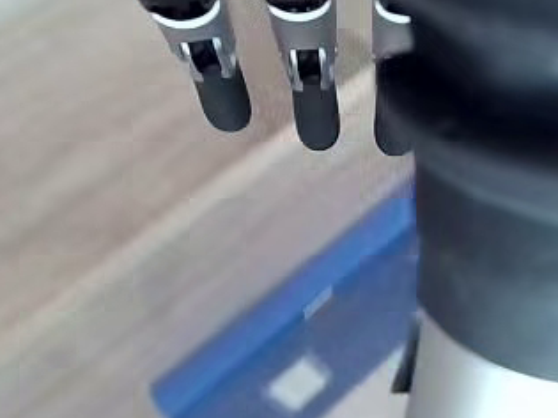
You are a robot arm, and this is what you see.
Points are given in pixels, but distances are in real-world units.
Pixel (319,45) and pixel (553,209) are eleven centimetres apart.
Pixel (456,388) appears at a camera distance of six centimetres.
The camera is separated from pixel (438,381) by six centimetres.
